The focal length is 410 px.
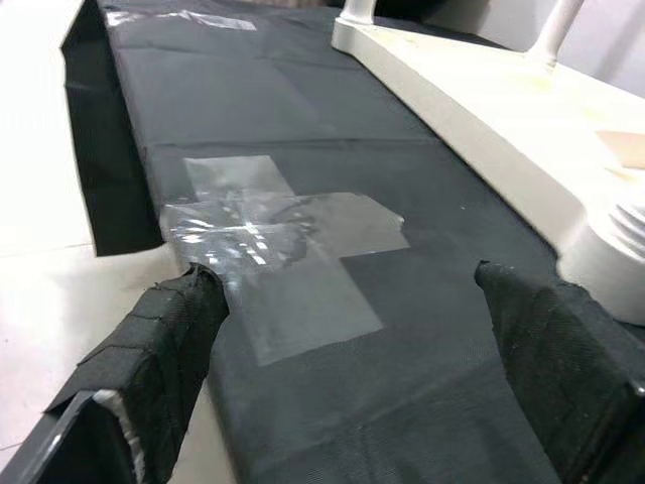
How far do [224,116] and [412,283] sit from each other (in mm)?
204

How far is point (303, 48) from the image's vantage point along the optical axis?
51.0cm

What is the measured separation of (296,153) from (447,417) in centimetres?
20.2

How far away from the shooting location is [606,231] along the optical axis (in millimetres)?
201

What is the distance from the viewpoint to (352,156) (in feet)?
1.00

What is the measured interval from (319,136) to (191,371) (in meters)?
0.26

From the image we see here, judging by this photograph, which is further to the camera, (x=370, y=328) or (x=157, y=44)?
(x=157, y=44)

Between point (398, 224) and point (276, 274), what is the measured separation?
89 millimetres

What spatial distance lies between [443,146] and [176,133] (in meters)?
0.22

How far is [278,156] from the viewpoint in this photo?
0.935 ft

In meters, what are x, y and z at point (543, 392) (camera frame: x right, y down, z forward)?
(0.041, 0.028, 0.078)

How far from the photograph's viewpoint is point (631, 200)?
199 millimetres

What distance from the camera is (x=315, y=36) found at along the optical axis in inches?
22.82

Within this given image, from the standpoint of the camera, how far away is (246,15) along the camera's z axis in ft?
1.96

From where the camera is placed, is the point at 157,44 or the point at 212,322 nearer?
the point at 212,322

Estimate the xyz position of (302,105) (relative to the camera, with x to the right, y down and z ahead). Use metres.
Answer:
(-0.022, -0.123, 0.365)

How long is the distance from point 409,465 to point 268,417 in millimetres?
49

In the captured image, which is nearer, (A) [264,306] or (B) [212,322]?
(B) [212,322]

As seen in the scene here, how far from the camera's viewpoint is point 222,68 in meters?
0.40

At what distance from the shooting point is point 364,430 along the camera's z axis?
141 mm

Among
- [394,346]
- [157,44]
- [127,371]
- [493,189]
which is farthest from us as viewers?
[157,44]

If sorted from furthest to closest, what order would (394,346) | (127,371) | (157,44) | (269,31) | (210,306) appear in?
(269,31), (157,44), (394,346), (210,306), (127,371)

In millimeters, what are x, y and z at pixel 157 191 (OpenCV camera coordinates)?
(-97, -30, 234)
